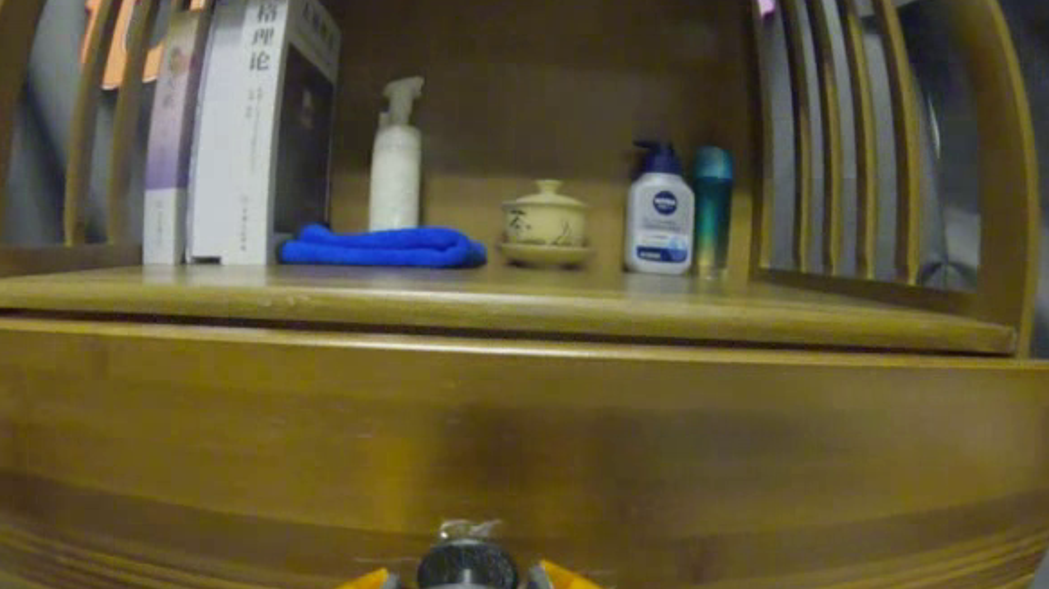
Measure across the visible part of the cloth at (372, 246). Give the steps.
True span ~ 14.1 cm
Edges: (285, 245), (483, 248)
Span in pixels = sqrt((483 - 285)**2 + (248 - 245)**2) = 198 px
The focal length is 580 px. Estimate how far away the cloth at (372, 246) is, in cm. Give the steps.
Distance from the camera = focal length * true span / span in pixels = 580 * 14.1 / 198 = 41.3 cm
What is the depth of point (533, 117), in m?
0.502
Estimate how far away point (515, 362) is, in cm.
15.2
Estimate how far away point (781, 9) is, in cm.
38.5
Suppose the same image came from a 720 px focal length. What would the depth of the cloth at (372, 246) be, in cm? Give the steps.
Distance from the camera = focal length * true span / span in pixels = 720 * 14.1 / 198 = 51.3 cm
